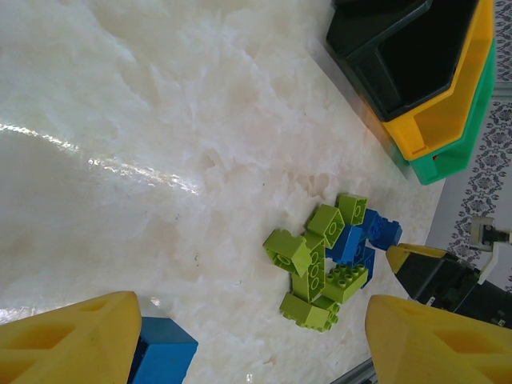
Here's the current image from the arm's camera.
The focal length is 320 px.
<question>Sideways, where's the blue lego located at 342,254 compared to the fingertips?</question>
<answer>0.093m right</answer>
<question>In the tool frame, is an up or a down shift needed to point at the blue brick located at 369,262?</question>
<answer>down</answer>
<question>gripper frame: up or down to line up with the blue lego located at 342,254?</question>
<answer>down</answer>
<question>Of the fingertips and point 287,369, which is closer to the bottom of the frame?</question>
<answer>point 287,369</answer>
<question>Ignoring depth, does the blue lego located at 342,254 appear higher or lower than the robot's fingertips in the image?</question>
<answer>higher</answer>
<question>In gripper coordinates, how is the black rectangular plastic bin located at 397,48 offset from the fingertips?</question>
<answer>0.154m right, then 0.066m up, then 0.302m forward</answer>
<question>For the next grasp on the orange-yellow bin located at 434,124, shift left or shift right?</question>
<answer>right</answer>
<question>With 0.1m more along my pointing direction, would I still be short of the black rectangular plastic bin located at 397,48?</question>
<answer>yes</answer>
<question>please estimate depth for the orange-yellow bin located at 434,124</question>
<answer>0.407m</answer>
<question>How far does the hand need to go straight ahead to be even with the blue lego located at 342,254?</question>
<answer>0.200m</answer>
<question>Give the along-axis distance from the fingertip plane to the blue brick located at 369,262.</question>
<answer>0.267m</answer>
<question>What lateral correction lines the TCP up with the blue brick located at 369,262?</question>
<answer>0.154m right</answer>
